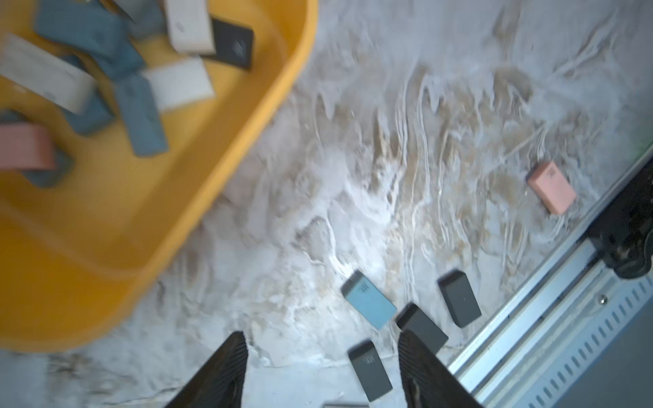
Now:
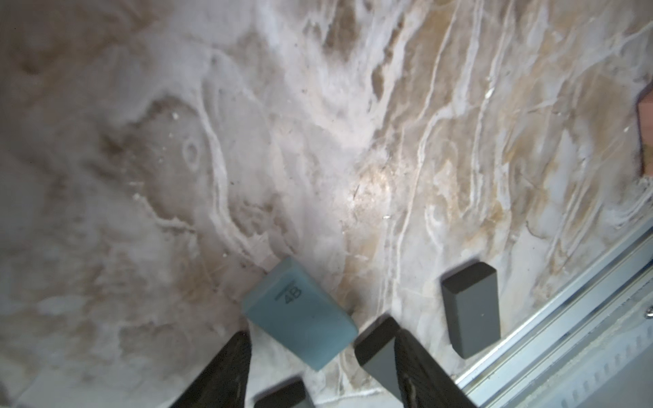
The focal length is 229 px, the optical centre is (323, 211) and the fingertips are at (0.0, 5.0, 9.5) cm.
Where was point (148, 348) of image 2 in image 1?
[304, 319]
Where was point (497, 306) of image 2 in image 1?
[473, 296]
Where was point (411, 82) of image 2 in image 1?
[403, 195]
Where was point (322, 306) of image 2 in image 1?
[378, 297]
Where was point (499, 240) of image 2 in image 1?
[466, 258]
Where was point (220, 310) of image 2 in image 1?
[333, 300]
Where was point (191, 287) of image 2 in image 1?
[322, 289]
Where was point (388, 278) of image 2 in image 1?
[408, 282]
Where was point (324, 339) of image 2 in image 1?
[381, 314]
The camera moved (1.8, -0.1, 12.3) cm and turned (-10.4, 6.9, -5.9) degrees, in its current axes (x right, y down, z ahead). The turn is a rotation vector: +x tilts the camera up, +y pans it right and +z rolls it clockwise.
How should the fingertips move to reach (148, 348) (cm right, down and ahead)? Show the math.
In image 1: (304, 319)
Lens distortion: small
Corrected for the turn = (304, 319) rotated by (10.4, -6.9, 5.9) degrees = (269, 270)
Parallax in x = 269 - 148 = 121 px
Pixels from centre = 269 - 323 = -54 px
Depth = (focal length · move right - pixels from centre · move ahead) / parallax = (229 · 1.8 - (-54) · 12.3) / 121 = (412.2 - (-664.2)) / 121 = 1076.4 / 121 = 8.9 cm
Right of the camera ≈ -6.8 cm
Down from the camera ≈ 5.0 cm
From the fingertips = (right, down, depth) - fingertips = (-6.8, 5.0, 8.9) - (0.0, 5.0, 9.5) = (-6.8, 0.0, -0.6) cm
Between the fingers? no
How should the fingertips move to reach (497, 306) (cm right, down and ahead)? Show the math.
In image 1: (473, 296)
Lens distortion: small
Corrected for the turn = (473, 296) rotated by (10.4, -6.9, 5.9) degrees = (424, 259)
Parallax in x = 424 - 497 = -73 px
Pixels from centre = 424 - 323 = 101 px
Depth = (focal length · move right - pixels from centre · move ahead) / parallax = (229 · 1.8 - 101 · 12.3) / (-73) = (412.2 - 1242.3) / (-73) = -830.1 / (-73) = 11.4 cm
Right of the camera ≈ 8.7 cm
Down from the camera ≈ 4.3 cm
From the fingertips = (right, down, depth) - fingertips = (8.7, 4.3, 11.4) - (0.0, 5.0, 9.5) = (8.7, -0.7, 1.9) cm
Between the fingers? no
